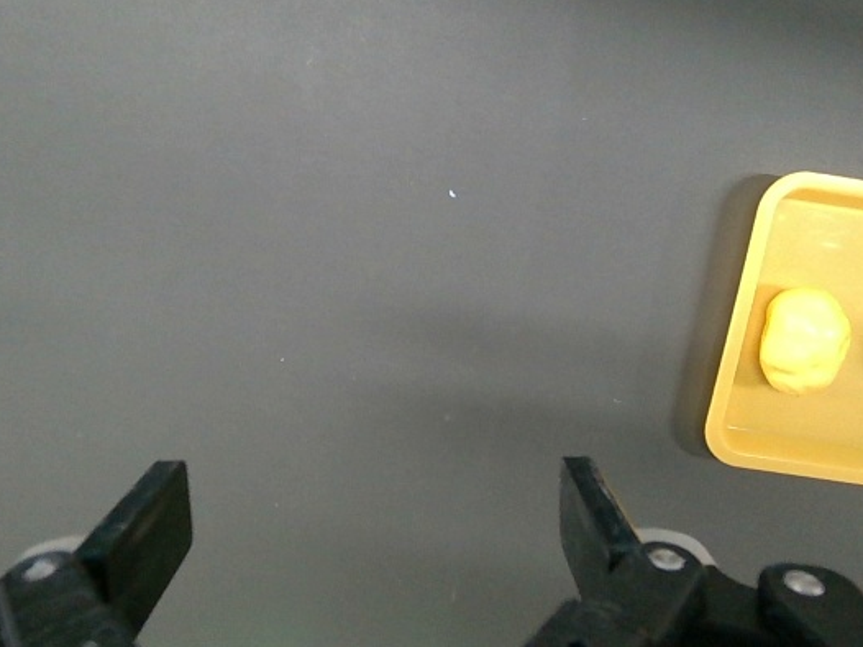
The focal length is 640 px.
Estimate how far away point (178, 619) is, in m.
0.63
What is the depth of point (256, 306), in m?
0.57
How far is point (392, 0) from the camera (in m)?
0.53
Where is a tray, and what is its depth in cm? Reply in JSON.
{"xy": [850, 237], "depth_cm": 55.1}
